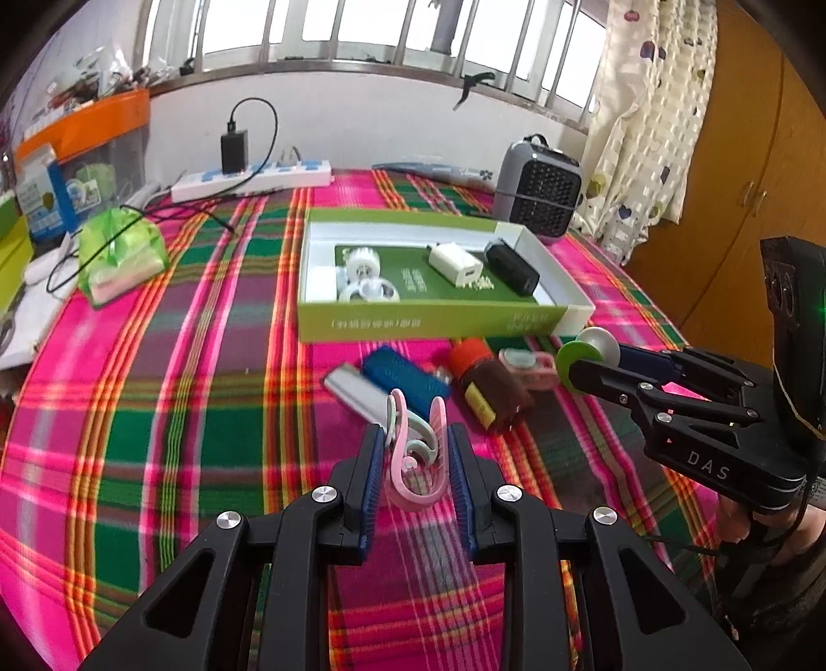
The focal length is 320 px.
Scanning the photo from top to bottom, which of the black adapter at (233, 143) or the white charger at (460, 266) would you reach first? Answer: the black adapter
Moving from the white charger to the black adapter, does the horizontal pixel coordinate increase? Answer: no
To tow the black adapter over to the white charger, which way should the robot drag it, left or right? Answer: right
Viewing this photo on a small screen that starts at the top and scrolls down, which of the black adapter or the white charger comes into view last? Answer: the white charger
